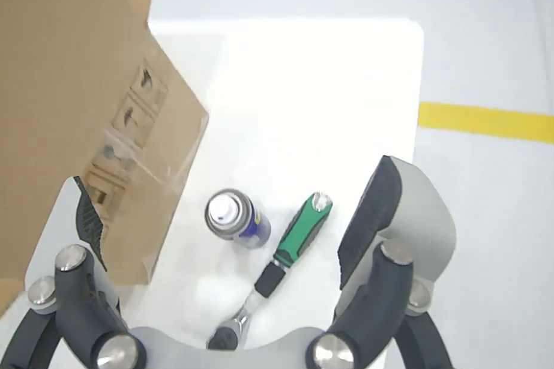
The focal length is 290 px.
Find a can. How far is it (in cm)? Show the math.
Location: (233, 218)
Opposite edges: (231, 240), (246, 195)
Apparent span = sqrt((246 - 231)^2 + (240 - 195)^2) = 47 px
True span ≈ 4.1 cm
Depth = focal length * true span / apparent span = 290 * 4.1 / 47 = 25.3 cm
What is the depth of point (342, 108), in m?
0.35
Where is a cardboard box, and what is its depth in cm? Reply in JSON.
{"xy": [9, 97], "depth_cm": 17.8}
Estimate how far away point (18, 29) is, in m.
0.17
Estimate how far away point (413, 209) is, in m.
0.08
